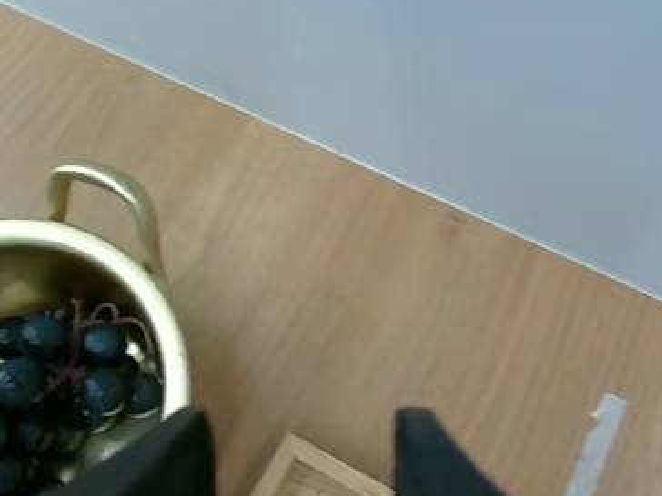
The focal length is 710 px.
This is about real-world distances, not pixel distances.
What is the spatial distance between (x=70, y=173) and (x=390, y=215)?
0.538 feet

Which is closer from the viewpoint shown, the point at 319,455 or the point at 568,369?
the point at 319,455

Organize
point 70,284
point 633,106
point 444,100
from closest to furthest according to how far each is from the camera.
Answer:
point 633,106
point 444,100
point 70,284

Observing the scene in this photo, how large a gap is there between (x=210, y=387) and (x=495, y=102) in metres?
0.194

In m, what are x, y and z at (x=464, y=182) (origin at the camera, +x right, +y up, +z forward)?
(0.069, 0.034, 0.360)

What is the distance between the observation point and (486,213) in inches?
14.80

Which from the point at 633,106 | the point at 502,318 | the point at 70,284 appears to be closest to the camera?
the point at 633,106

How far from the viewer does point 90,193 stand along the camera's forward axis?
0.406 metres

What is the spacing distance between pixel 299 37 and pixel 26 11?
233 millimetres

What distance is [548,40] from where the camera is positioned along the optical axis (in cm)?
24.5

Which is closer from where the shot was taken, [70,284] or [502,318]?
[70,284]

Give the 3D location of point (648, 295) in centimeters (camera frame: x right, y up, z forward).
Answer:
(16.6, -2.5, 35.6)

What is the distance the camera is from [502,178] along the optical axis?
1.107 feet

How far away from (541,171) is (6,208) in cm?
29.1

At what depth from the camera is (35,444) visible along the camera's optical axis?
30.1cm

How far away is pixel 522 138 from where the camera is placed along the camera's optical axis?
0.301m

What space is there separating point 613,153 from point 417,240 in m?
0.126

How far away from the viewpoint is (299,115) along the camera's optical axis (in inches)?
15.35

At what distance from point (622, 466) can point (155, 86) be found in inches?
13.15

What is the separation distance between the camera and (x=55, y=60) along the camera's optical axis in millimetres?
446

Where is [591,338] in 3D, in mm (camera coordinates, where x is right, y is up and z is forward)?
(133, -46, 349)

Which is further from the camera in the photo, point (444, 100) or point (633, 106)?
point (444, 100)

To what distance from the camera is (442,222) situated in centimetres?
38.2
